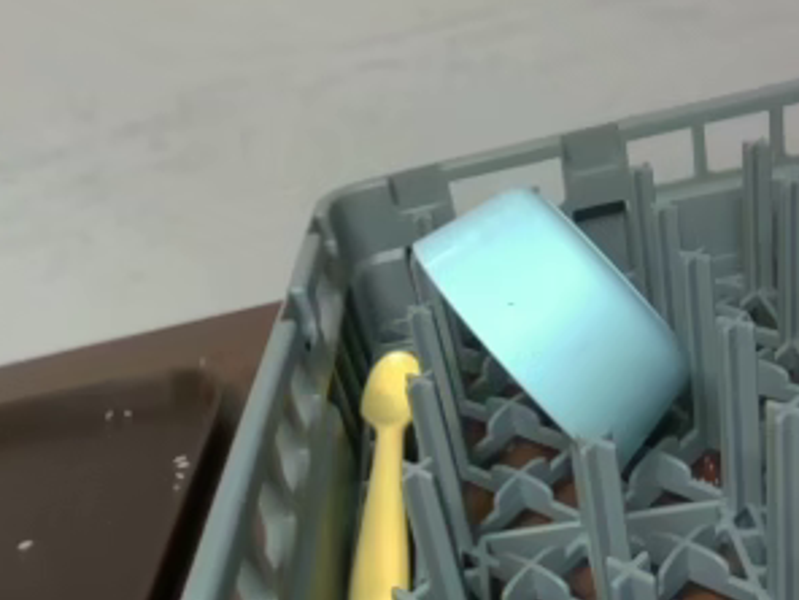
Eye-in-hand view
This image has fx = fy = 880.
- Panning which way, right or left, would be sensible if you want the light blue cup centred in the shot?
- right
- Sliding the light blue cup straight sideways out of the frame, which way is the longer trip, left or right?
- left
